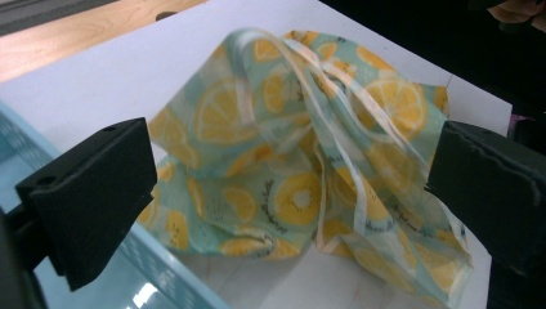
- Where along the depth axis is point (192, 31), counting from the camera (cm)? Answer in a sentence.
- Along the camera's viewing axis, point (192, 31) is 40 cm out.
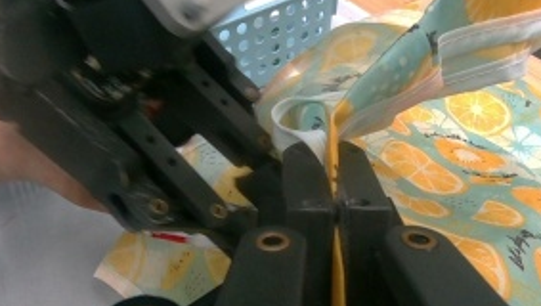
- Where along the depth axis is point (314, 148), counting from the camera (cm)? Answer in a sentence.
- Along the camera's viewing axis, point (314, 148) is 12 cm out.
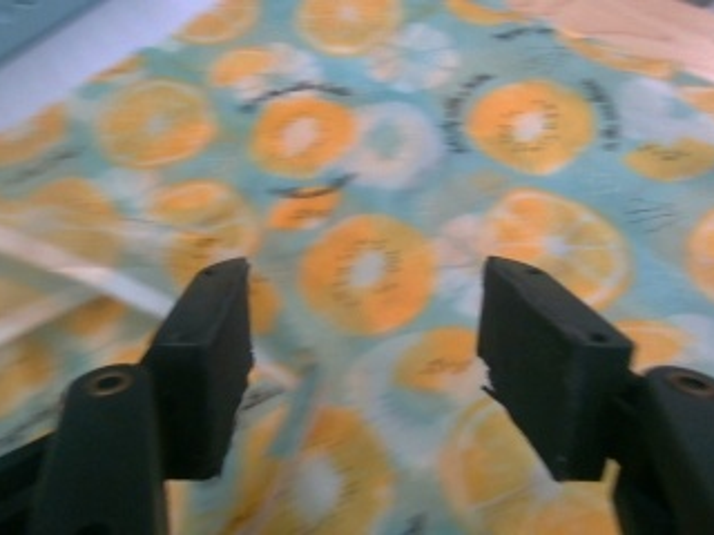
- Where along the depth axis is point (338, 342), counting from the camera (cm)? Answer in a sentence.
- Along the camera's viewing axis, point (338, 342) is 17 cm out.
